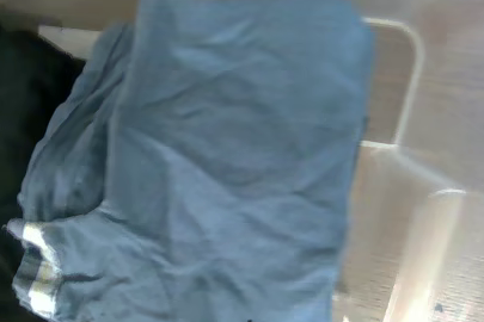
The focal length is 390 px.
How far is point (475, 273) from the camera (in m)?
0.245
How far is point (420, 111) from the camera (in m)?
0.230
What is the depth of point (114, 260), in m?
0.210
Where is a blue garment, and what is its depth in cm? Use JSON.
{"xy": [202, 249], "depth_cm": 20.3}
